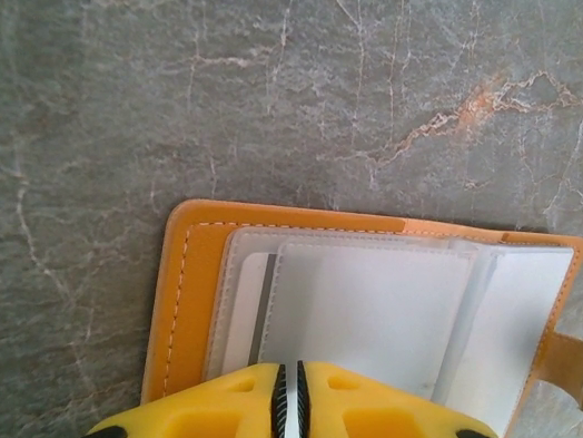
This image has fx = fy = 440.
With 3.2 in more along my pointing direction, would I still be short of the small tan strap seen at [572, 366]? No.
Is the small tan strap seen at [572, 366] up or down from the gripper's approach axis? down
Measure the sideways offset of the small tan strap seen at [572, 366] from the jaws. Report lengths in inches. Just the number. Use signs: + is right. 3.7
